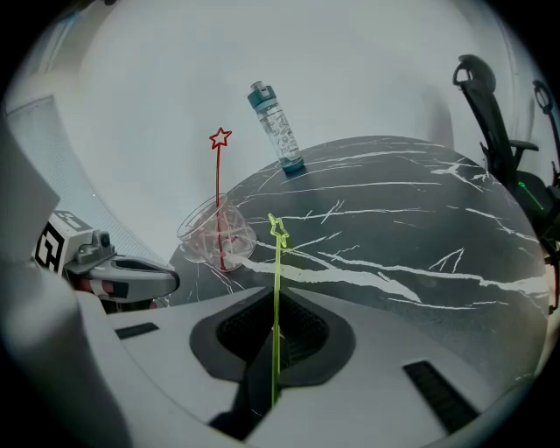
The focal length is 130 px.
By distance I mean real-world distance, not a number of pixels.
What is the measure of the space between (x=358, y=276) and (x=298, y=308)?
69mm

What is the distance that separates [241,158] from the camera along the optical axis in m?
0.642

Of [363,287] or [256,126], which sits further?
[256,126]

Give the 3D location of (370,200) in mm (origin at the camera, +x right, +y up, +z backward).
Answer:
(132, 31, -170)

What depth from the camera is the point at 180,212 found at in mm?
759

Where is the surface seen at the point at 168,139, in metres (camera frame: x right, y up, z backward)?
(-0.611, 0.454, -0.527)

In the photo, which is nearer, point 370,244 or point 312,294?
point 312,294

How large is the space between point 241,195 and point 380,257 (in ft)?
1.320

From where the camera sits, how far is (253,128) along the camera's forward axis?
0.561 m

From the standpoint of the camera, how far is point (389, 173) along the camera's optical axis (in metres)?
0.192

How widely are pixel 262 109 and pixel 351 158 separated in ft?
0.851

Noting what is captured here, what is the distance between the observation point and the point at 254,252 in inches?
7.65

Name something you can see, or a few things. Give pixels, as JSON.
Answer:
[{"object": "clear plastic cup", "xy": [217, 234]}, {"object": "red star stick", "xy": [218, 175]}, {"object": "teal cap", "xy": [262, 97]}, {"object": "yellow-green star stick", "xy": [277, 307]}]

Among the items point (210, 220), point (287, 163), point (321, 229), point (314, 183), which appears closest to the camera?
point (210, 220)

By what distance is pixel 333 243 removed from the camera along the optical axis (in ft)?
0.486

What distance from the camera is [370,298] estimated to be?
90 mm

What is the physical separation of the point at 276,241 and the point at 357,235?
0.110 metres

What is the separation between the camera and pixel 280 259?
165 millimetres
